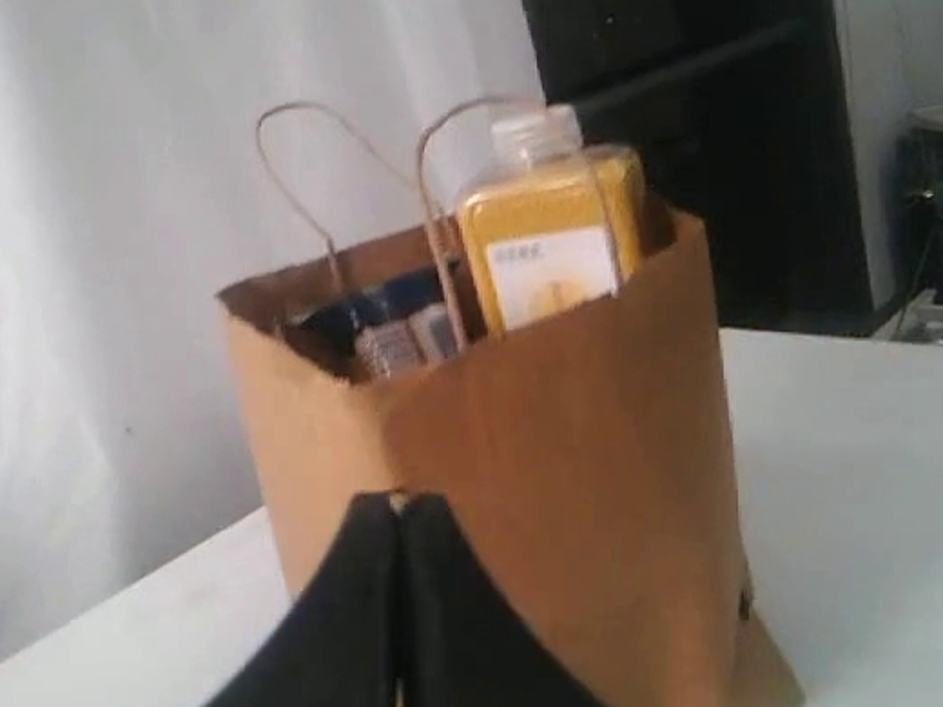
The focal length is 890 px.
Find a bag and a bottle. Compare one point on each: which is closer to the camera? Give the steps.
Bag: pixel (573, 435), depth ≈ 35.4 cm
Bottle: pixel (548, 222), depth ≈ 40.5 cm
Compare the depths: 35.4 < 40.5
Answer: bag
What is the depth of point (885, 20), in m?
2.400
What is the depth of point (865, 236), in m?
2.449
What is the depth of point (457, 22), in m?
0.987
